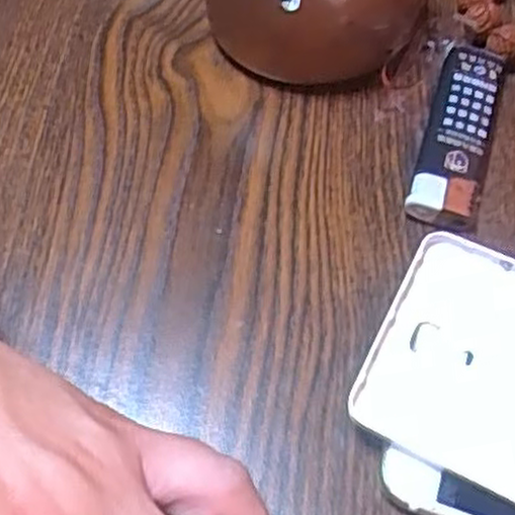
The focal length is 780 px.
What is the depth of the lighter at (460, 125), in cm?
28.8
